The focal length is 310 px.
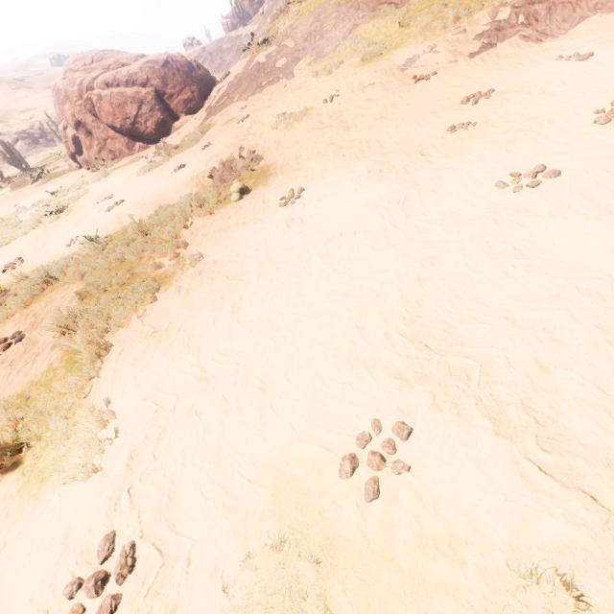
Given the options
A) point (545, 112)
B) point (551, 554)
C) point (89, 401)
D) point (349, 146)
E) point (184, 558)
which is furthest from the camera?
point (349, 146)

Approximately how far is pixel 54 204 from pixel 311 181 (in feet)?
40.2

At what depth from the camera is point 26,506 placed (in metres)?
2.88

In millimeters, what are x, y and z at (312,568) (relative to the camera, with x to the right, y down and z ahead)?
(33, 1633, 1918)

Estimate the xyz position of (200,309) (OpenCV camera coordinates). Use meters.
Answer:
(-1.52, 0.03, 4.37)

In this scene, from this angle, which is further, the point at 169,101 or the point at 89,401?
the point at 169,101

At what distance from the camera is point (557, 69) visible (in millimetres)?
6387

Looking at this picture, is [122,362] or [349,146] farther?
[349,146]

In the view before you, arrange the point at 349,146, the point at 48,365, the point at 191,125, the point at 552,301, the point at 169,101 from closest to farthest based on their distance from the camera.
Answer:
the point at 552,301 < the point at 48,365 < the point at 349,146 < the point at 191,125 < the point at 169,101

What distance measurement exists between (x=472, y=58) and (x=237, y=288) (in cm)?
916

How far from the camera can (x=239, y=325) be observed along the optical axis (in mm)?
3803

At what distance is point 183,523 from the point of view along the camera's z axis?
2352mm

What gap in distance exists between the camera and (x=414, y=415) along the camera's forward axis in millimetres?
2400

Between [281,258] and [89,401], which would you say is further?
[281,258]

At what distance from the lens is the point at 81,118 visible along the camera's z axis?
657 inches

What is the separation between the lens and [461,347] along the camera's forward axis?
2.68 m

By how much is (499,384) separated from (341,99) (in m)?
8.74

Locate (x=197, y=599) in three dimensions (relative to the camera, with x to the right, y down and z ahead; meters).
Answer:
(-0.71, 1.89, 1.98)

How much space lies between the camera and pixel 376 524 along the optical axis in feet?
6.45

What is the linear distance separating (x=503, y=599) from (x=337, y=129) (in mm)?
8612

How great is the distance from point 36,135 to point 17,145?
2857 millimetres

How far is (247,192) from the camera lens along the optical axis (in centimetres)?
705

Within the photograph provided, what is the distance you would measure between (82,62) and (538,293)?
24250 millimetres
